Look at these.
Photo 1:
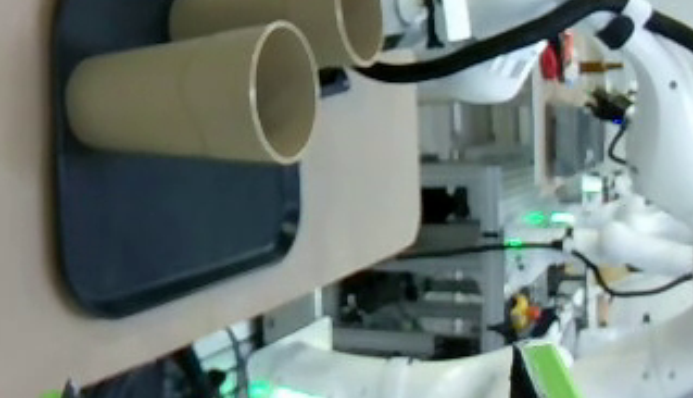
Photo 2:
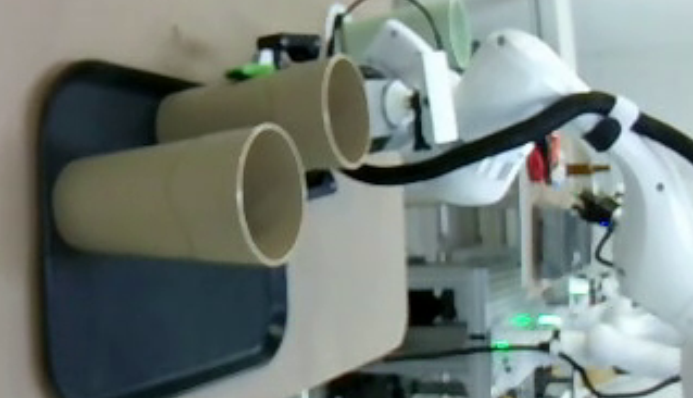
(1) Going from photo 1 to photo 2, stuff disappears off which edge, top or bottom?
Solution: bottom
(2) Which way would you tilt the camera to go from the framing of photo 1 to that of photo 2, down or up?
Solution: up
